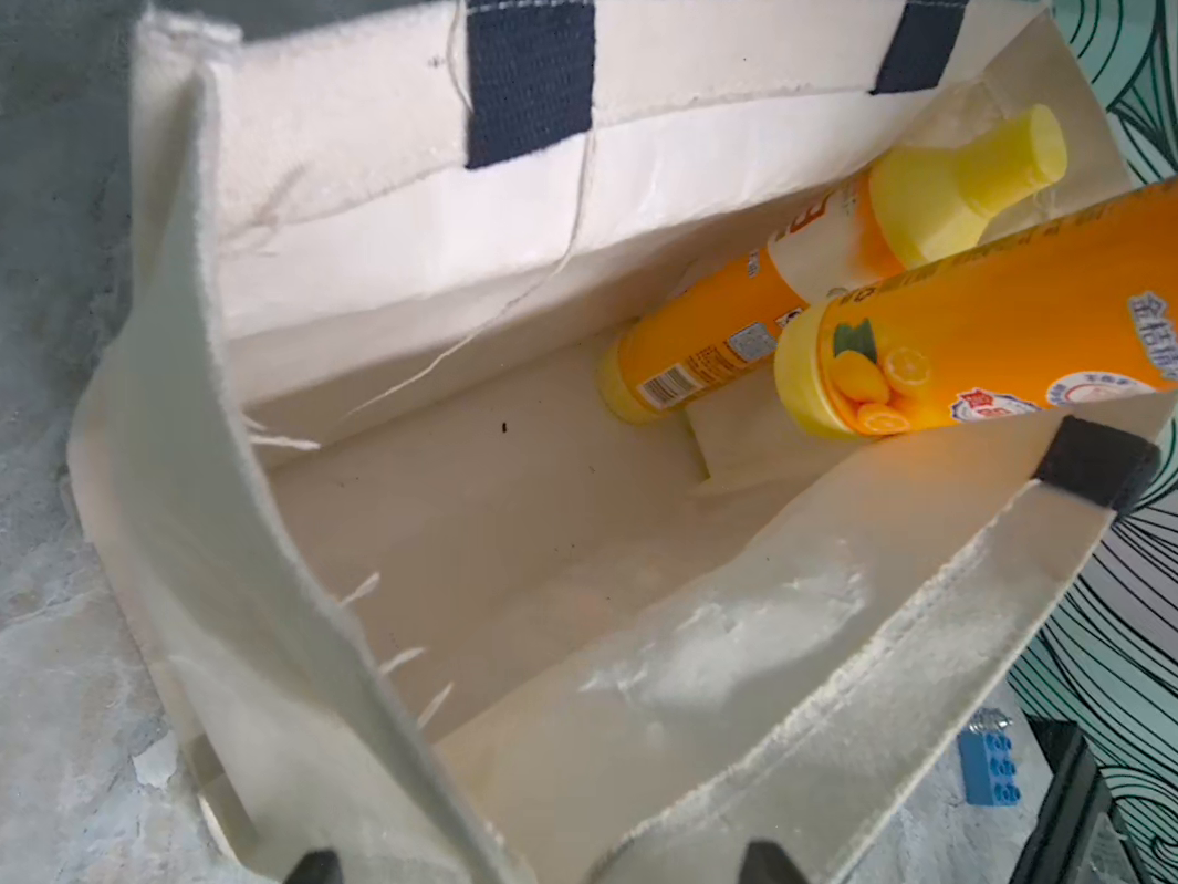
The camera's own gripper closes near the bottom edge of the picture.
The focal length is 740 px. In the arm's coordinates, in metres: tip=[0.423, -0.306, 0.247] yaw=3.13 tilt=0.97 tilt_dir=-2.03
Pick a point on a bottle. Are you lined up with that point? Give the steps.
Bottle: at (919, 205)
Where the gripper would land, going straight down: (218, 796)
Error right in the picture ~ 0.193 m
Error up in the picture ~ 0.195 m
Picture right, in the arm's axes = (cos(yaw), sin(yaw)) = (cos(3.13), sin(3.13)) = (-1.000, 0.012)
Picture up, in the arm's axes = (-sin(yaw), cos(yaw)) = (-0.012, -1.000)
Move = error right * picture right + error up * picture up = 0.193 * (-1.000, 0.012) + 0.195 * (-0.012, -1.000) = (-0.195, -0.193) m
New position = tip + move = (0.423, -0.306) + (-0.195, -0.193) = (0.228, -0.499) m
Distance to move = sqrt((-0.195)**2 + (-0.193)**2) = 0.274 m
Lined up (within 0.02 m)? 0.274 >= 0.02, so no
